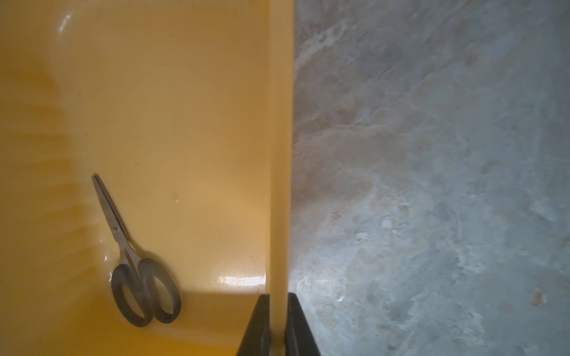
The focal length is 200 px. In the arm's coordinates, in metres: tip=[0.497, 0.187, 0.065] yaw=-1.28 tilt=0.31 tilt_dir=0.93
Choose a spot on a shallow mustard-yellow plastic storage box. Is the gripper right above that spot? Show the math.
Shallow mustard-yellow plastic storage box: pixel (145, 90)
Going straight down, the gripper lands at: (290, 251)
Gap right in the image ≈ -0.092 m
Gap up in the image ≈ 0.098 m
Image right, in the arm's axes = (cos(yaw), sin(yaw)) = (cos(-1.28), sin(-1.28)) = (0.287, -0.958)
Image up, in the arm's axes = (-sin(yaw), cos(yaw)) = (0.958, 0.287)
Move = gap right · image right + gap up · image up = -0.092 · (0.287, -0.958) + 0.098 · (0.958, 0.287) = (0.067, 0.116) m
New position = tip + move = (0.497, 0.187) + (0.067, 0.116) = (0.564, 0.303) m
Length of the move = √(0.067² + 0.116²) = 0.134 m
Lined up (within 0.02 m)? 0.134 ≥ 0.02, so no
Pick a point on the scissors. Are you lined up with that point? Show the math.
Scissors: pixel (135, 271)
Going straight down, the gripper lands at: (290, 251)
Gap right in the image ≈ -0.121 m
Gap up in the image ≈ -0.024 m
Image right, in the arm's axes = (cos(yaw), sin(yaw)) = (cos(-1.28), sin(-1.28)) = (0.287, -0.958)
Image up, in the arm's axes = (-sin(yaw), cos(yaw)) = (0.958, 0.287)
Move = gap right · image right + gap up · image up = -0.121 · (0.287, -0.958) + (-0.024) · (0.958, 0.287) = (-0.058, 0.109) m
New position = tip + move = (0.497, 0.187) + (-0.058, 0.109) = (0.439, 0.296) m
Length of the move = √((-0.058)² + 0.109²) = 0.123 m
Lined up (within 0.02 m)? 0.123 ≥ 0.02, so no
